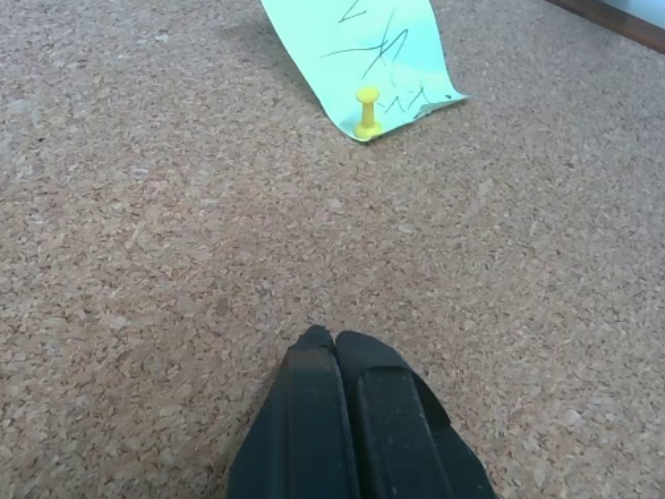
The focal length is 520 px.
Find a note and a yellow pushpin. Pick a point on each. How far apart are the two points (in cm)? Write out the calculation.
Note: at (350, 38), depth: about 16.1 cm
Yellow pushpin: at (367, 127), depth: about 14.9 cm
Difference in the image plane: about 3.2 cm
Depth difference = 16.1 - 14.9 = 1.2 cm
Distance = sqrt(difference in the image plane^2 + depth difference^2) = sqrt(3.2^2 + 1.2^2) = 3.4 cm
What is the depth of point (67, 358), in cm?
9.8
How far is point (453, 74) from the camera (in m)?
0.178
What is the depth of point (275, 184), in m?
0.134
